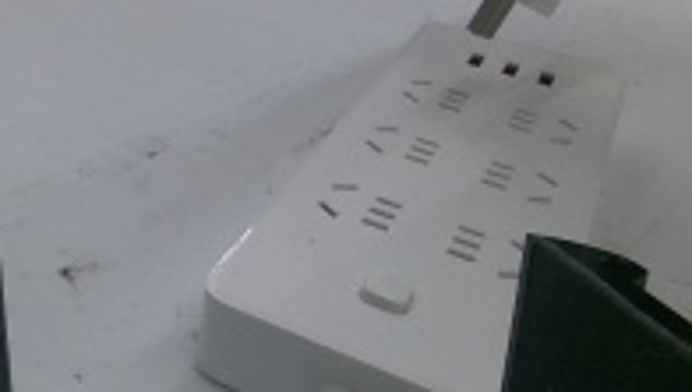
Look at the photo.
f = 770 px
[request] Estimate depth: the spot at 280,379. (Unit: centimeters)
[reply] 19 centimeters
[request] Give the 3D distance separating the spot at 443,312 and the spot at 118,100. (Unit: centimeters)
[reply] 19 centimeters
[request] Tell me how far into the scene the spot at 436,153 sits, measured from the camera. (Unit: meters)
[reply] 0.27 meters
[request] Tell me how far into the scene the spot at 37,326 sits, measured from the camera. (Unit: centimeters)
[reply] 21 centimeters
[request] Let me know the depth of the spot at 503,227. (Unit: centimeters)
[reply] 24 centimeters
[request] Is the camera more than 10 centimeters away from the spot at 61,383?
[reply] Yes
